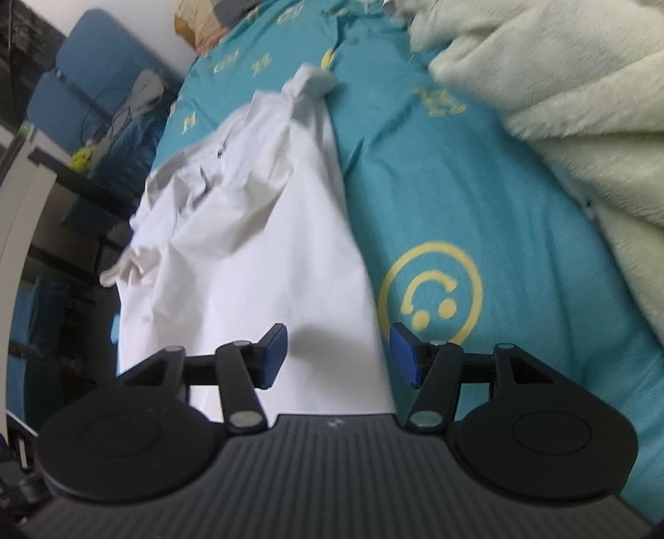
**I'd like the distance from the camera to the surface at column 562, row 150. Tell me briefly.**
Somewhere near 12.3 centimeters.

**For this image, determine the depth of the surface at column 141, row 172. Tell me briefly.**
About 99.3 centimeters.

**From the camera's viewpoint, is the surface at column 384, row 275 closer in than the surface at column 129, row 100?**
Yep

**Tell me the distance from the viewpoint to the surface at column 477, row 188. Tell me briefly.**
Estimated at 22.7 centimeters.

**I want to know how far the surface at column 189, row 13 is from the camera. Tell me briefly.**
I'd estimate 70.2 centimeters.

